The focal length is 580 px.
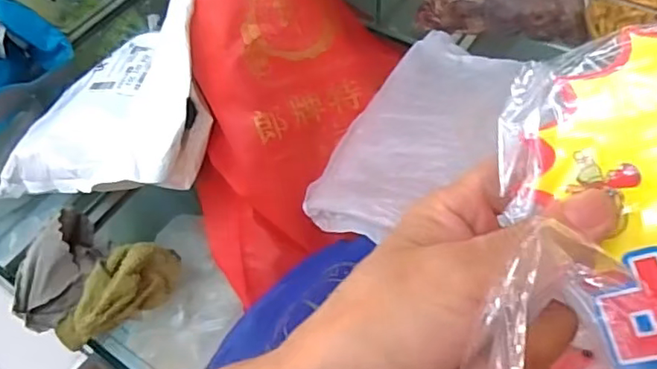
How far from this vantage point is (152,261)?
1.911ft

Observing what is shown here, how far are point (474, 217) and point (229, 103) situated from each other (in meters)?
0.285

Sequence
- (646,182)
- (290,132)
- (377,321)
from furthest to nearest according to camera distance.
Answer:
(290,132) → (646,182) → (377,321)

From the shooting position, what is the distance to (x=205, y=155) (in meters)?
0.513

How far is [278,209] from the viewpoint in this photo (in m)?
0.490

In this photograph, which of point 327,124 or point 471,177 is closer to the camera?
point 471,177

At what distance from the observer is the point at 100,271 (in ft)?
1.829

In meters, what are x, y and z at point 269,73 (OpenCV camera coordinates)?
(-0.047, -0.087, 0.454)

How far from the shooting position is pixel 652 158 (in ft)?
0.676

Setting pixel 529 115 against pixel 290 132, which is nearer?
pixel 529 115

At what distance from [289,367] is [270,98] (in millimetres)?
300

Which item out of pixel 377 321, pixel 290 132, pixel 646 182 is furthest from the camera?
pixel 290 132

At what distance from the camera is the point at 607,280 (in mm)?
212

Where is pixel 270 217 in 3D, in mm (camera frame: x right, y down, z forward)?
(-50, 28, 493)

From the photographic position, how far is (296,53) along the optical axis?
44.9cm

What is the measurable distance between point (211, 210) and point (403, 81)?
208 mm

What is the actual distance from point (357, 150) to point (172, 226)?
0.397 m

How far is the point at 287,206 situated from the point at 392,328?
1.027 ft

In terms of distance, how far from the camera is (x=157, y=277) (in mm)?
587

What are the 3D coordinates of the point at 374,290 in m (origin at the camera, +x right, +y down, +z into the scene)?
(0.015, 0.035, 0.195)

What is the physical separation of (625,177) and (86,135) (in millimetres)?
469

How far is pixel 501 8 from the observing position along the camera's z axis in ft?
1.581

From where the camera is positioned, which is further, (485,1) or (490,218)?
(485,1)
